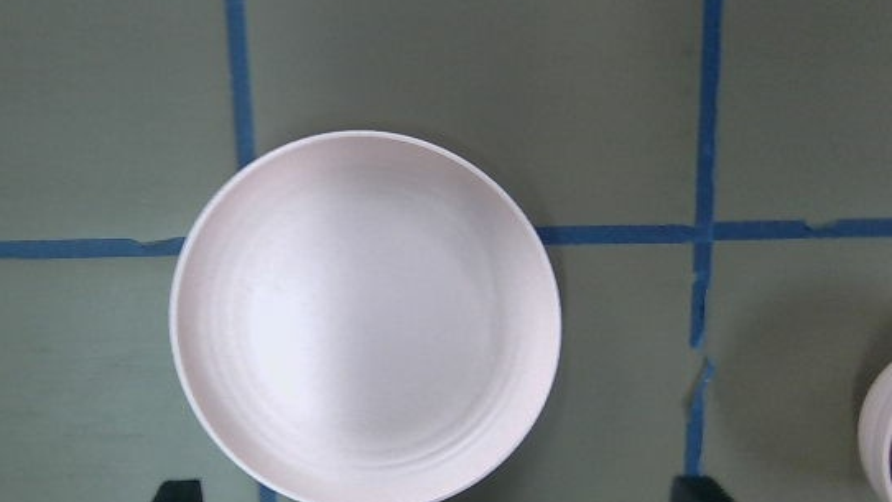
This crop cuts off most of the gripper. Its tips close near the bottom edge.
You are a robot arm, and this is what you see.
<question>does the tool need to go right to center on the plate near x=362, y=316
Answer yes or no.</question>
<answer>no</answer>
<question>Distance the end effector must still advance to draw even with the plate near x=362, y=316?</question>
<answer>Looking down the gripper's axis, the fingertips are behind the plate near x=362, y=316 by 25.2 cm.</answer>
